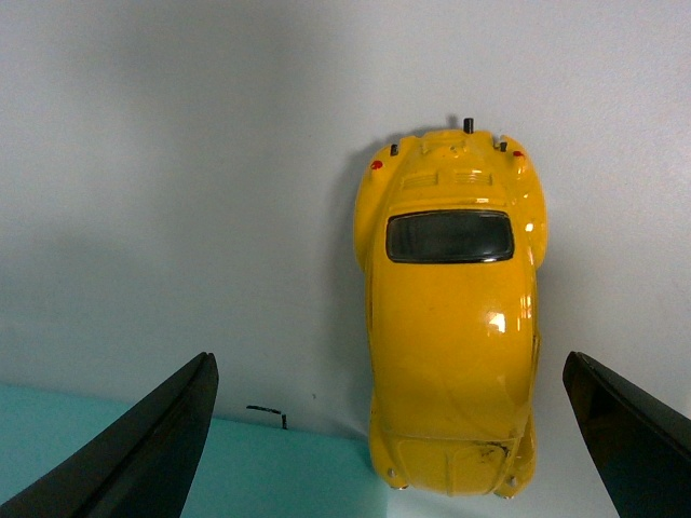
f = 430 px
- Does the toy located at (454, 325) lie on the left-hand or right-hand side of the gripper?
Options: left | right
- right
